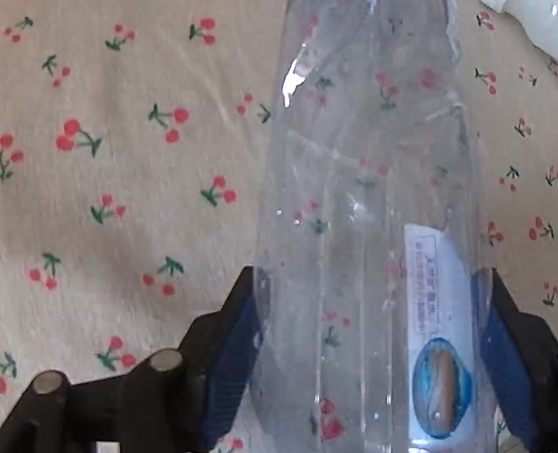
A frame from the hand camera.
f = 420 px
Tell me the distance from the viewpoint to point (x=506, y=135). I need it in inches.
about 6.9 in
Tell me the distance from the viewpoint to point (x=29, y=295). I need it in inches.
about 4.5 in
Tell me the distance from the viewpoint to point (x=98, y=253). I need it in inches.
about 4.9 in
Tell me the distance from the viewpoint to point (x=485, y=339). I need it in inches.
about 3.6 in
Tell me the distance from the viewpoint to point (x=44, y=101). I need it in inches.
about 5.1 in
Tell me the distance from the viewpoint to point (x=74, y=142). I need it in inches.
about 5.1 in
